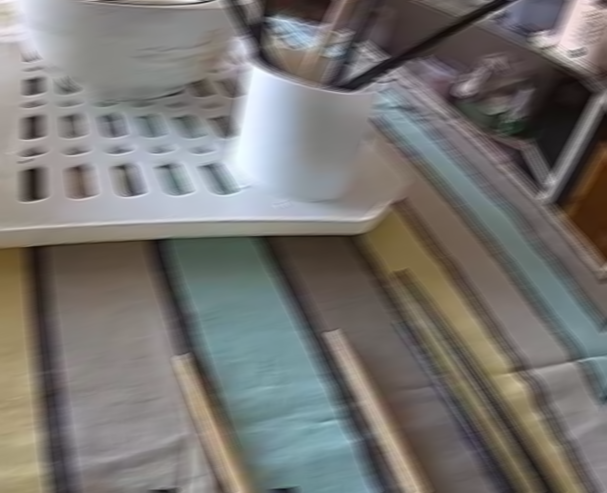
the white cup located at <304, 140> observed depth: 262 millimetres
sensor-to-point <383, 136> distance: 421 millimetres
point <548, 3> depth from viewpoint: 1341 millimetres
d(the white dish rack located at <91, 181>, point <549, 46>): 1373 millimetres
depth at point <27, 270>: 203 millimetres
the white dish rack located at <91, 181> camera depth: 253 millimetres
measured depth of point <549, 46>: 1291 millimetres
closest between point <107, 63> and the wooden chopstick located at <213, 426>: the wooden chopstick located at <213, 426>
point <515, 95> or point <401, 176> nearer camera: point <401, 176>
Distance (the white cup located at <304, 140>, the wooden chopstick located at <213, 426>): 145 millimetres
